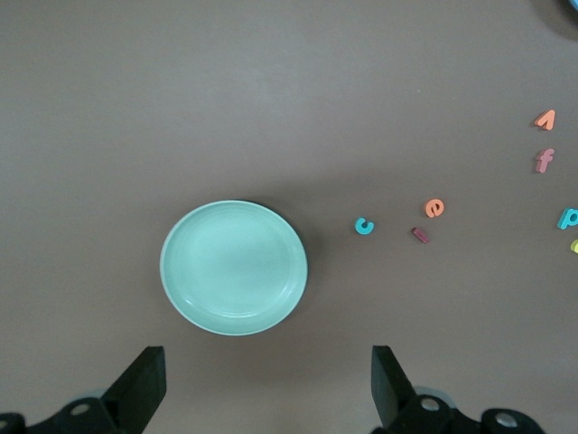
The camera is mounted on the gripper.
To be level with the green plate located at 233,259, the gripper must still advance 13 in.
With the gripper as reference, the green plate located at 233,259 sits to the left.
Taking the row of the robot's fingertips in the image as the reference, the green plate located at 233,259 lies above it.
